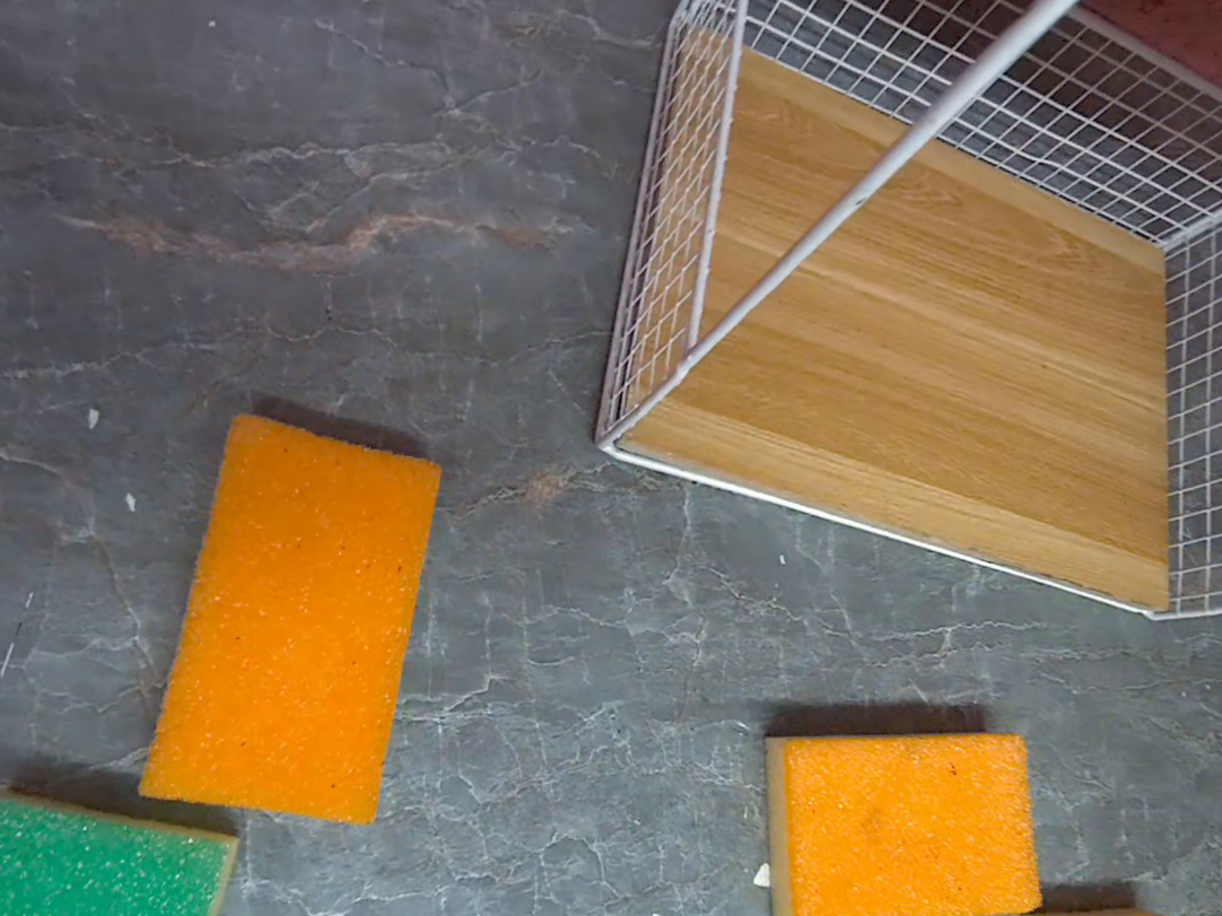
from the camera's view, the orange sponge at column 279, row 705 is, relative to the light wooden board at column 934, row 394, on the left.
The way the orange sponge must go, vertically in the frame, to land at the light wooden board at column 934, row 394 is up.
